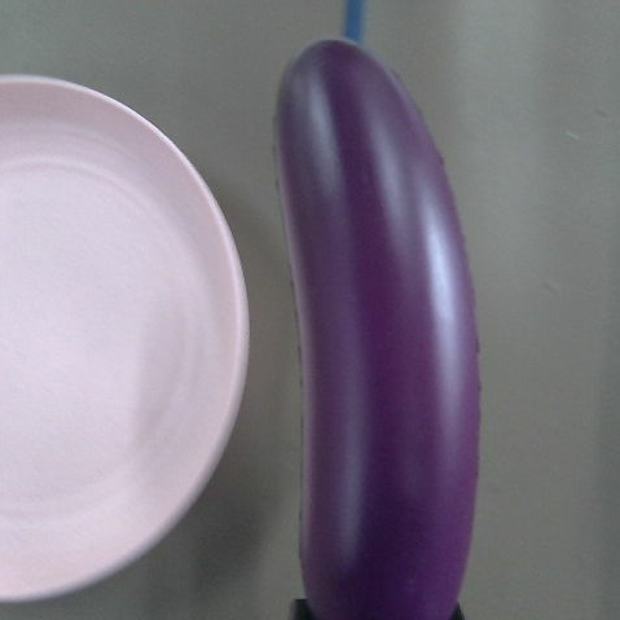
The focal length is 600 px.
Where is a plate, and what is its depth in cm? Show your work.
Location: (83, 332)
Edge pixels: (83, 87), (83, 584)
Span in pixels = 584 − 87 = 497 px
Actual span ≈ 22.6 cm
Distance = focal length × actual span / span in pixels = 600 × 22.6 / 497 = 27.3 cm
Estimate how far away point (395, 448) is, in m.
0.111
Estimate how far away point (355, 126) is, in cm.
12.4
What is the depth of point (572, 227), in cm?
28.7
